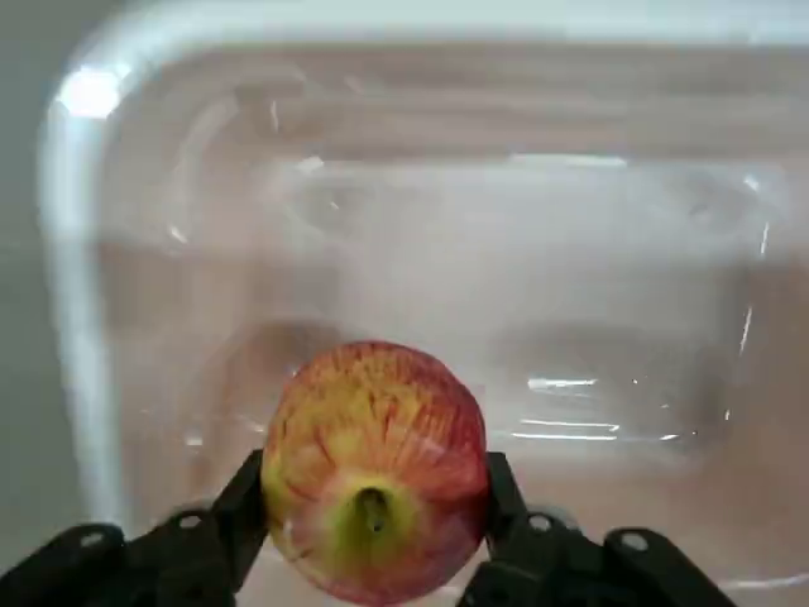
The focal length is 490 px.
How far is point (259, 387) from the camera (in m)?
0.312
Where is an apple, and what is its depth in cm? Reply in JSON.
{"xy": [374, 477], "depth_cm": 11.8}
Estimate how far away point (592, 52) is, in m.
0.137
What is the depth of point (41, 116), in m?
0.280
